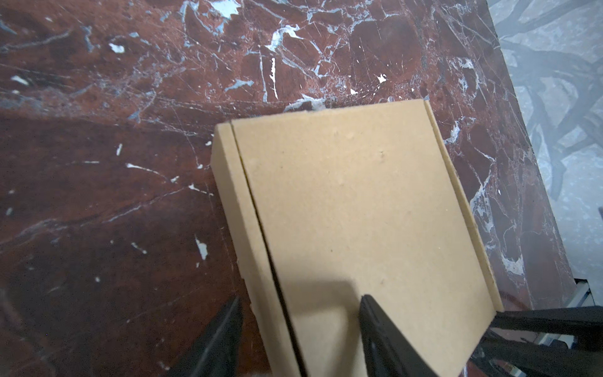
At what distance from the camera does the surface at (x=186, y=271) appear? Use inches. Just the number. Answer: 4.4
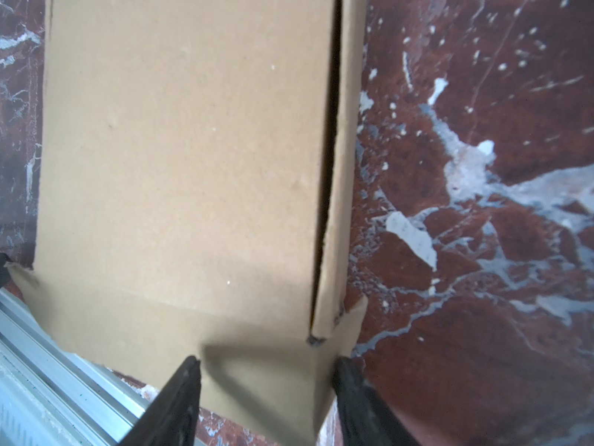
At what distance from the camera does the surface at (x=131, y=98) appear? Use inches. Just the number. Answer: 3.8
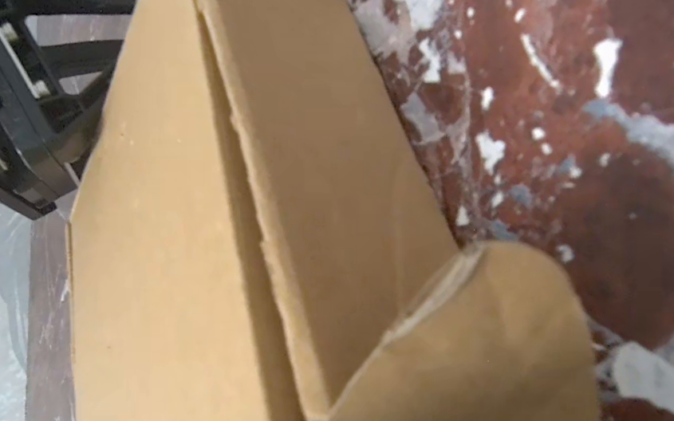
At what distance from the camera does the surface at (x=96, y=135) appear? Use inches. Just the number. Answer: 8.3
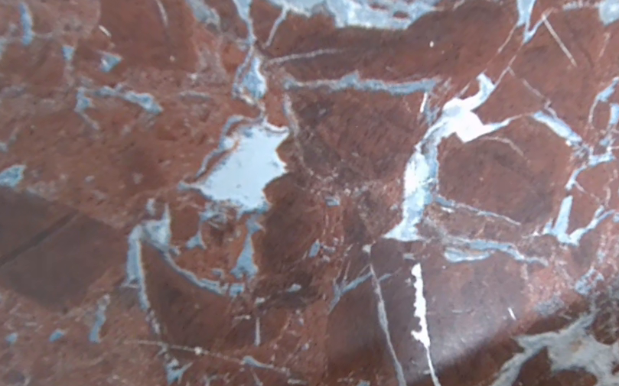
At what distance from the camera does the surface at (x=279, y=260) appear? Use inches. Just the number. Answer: 4.7
